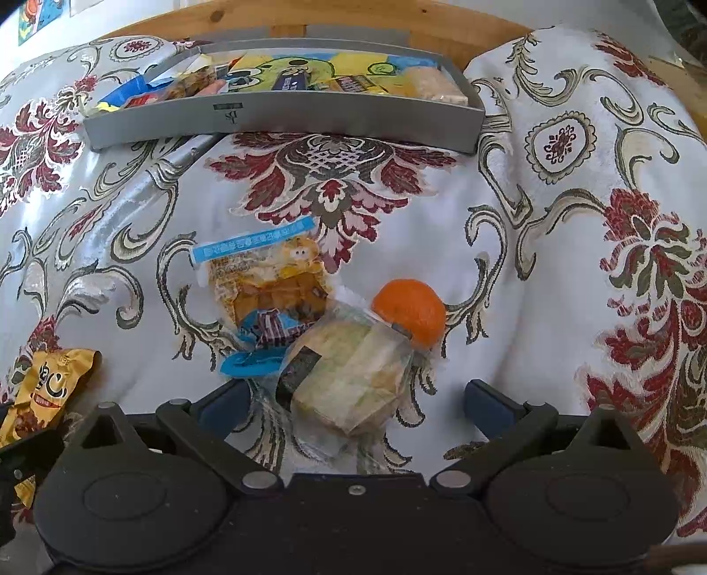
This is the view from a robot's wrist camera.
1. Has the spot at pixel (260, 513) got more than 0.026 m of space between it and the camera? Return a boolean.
true
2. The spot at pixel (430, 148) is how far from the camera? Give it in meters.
Roughly 0.213 m.
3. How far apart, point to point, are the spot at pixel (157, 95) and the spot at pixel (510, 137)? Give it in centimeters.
Close to 29.0 cm.
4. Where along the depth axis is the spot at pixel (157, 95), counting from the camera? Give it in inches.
About 7.9 in from the camera.
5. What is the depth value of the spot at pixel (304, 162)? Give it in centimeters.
It's 19.7 cm away.
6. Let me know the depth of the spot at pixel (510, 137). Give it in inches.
Depth: 7.9 in.
